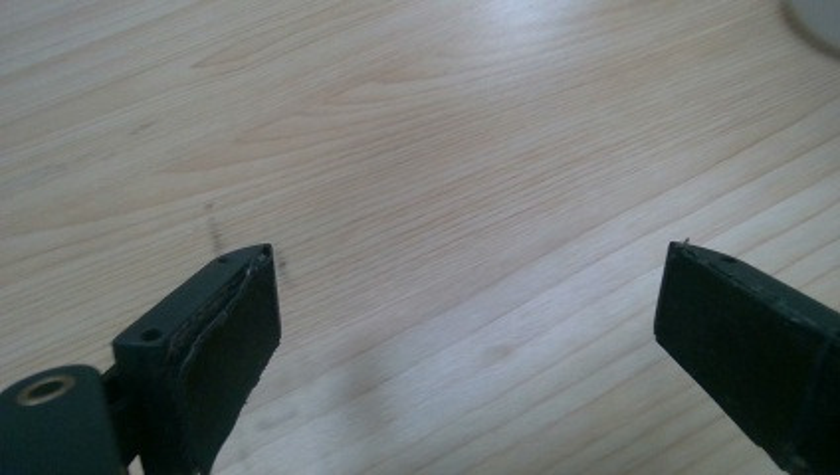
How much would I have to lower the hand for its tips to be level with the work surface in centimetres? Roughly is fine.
3 cm
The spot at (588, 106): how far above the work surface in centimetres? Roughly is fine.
0 cm
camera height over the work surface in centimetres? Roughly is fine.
14 cm
